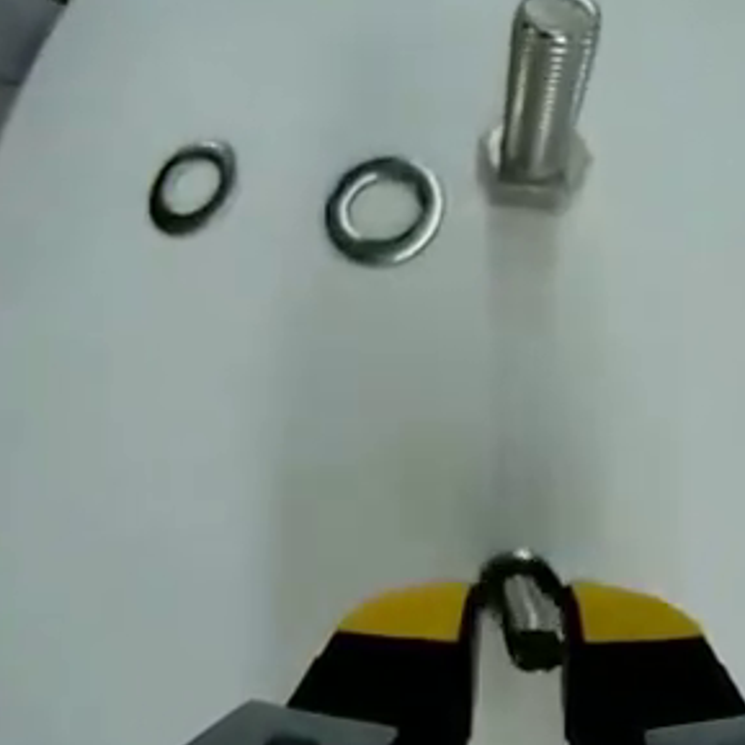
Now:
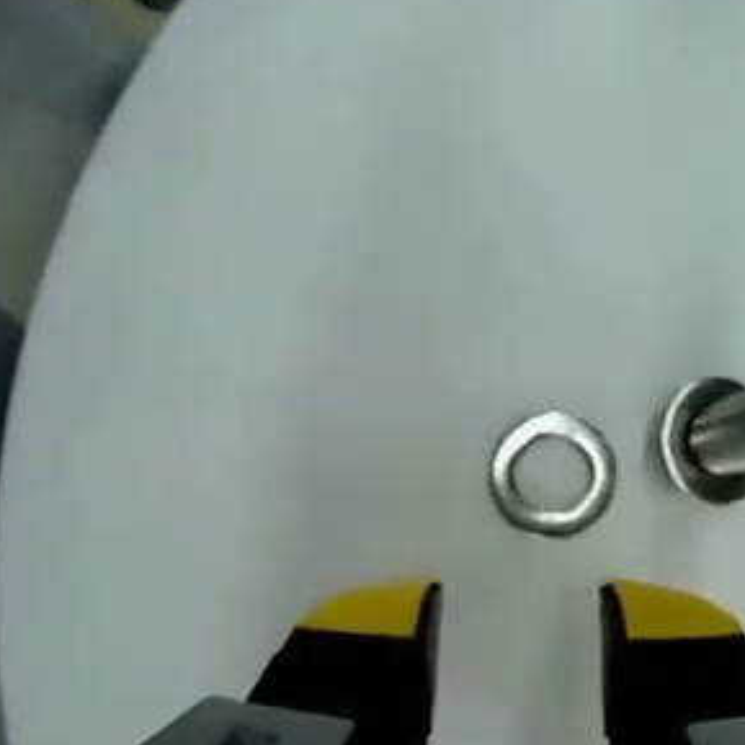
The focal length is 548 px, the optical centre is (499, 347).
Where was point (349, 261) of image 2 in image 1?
[216, 88]
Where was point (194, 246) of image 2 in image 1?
[101, 112]
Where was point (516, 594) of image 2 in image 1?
[354, 321]
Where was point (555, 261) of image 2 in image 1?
[383, 54]
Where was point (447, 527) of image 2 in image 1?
[288, 267]
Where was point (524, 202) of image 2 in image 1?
[359, 21]
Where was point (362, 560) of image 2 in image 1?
[216, 312]
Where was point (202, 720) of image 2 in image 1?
on the gripper
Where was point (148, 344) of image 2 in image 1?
[62, 191]
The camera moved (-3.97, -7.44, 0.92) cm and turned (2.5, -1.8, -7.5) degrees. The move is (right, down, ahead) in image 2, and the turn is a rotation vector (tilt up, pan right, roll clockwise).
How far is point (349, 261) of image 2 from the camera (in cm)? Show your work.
Same point in image 1: (216, 88)
Lens distortion: too large to triangulate
Estimated depth ≈ 16.5 cm
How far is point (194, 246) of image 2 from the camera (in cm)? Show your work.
Same point in image 1: (101, 112)
Lens distortion: too large to triangulate
Estimated depth ≈ 16.5 cm
